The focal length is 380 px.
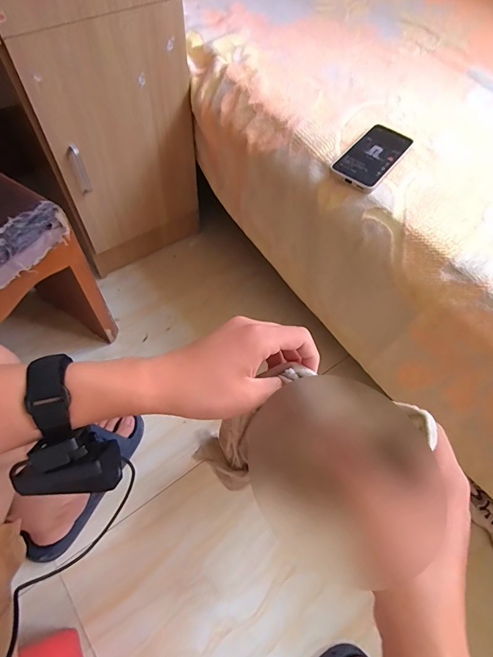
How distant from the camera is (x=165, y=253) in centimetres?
111.4

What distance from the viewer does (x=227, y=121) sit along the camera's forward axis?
727 millimetres

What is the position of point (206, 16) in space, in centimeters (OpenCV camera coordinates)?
(-9.1, -70.0, 85.0)

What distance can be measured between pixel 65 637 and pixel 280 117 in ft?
3.118

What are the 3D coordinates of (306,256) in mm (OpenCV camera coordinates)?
(119, -142, 747)

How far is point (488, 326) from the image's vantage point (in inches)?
20.10

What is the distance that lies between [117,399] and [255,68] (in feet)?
2.418

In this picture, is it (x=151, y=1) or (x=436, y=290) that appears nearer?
(x=436, y=290)

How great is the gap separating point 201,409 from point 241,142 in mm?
598

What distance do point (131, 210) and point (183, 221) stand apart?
181 millimetres

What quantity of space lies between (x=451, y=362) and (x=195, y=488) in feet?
1.774

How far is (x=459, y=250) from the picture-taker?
1.762 feet

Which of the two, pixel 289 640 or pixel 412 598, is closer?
pixel 412 598

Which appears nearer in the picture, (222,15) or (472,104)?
(472,104)

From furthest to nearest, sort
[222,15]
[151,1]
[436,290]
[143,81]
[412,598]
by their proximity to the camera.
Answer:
[222,15] → [143,81] → [151,1] → [436,290] → [412,598]

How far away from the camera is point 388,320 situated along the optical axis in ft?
2.094

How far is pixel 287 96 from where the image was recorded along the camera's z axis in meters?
0.703

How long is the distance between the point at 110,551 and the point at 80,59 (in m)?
0.871

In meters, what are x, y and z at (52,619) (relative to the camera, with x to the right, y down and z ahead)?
(-0.341, 0.513, 0.669)

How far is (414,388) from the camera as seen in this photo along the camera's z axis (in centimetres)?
67.1

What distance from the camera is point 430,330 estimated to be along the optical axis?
58.2cm

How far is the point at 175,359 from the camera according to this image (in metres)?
0.283

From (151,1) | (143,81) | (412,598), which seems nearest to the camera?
(412,598)
